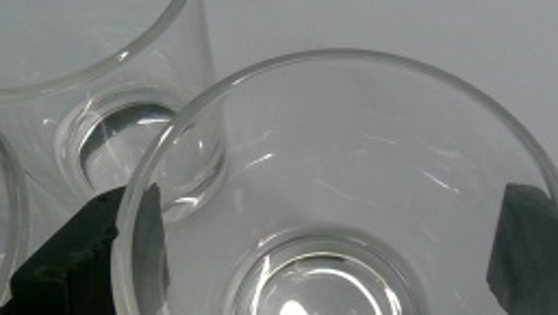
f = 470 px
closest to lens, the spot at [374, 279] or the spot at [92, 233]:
the spot at [92, 233]
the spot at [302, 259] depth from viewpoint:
15 centimeters
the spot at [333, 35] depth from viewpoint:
21 centimeters
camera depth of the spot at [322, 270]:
15 centimeters
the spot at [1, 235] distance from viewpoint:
17 centimeters
